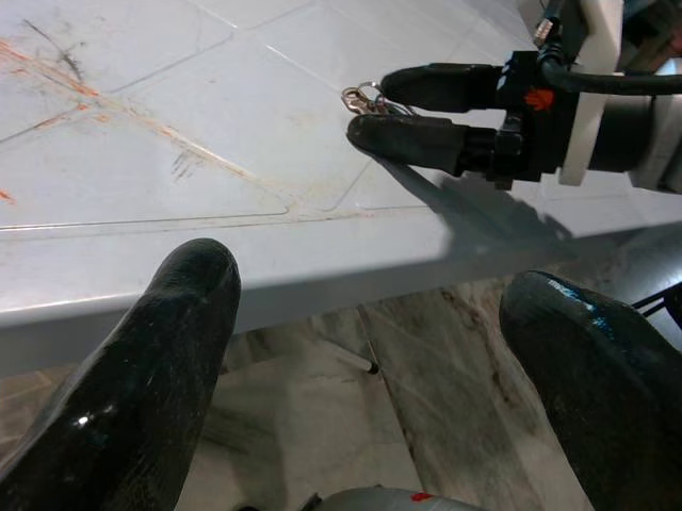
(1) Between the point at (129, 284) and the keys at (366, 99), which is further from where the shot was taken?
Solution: The keys at (366, 99)
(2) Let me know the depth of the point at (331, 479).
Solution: 0.847 m
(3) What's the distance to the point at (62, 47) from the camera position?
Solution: 0.201 m
